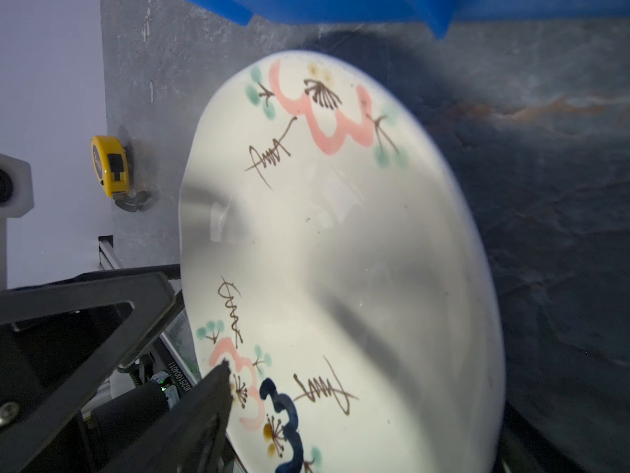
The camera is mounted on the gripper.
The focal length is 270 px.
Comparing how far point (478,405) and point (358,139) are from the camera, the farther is point (358,139).
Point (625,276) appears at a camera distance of 2.4 inches.
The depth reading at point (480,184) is 3.2 inches.
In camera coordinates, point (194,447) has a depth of 3.2 inches.
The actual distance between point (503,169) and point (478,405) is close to 2.5 inches.
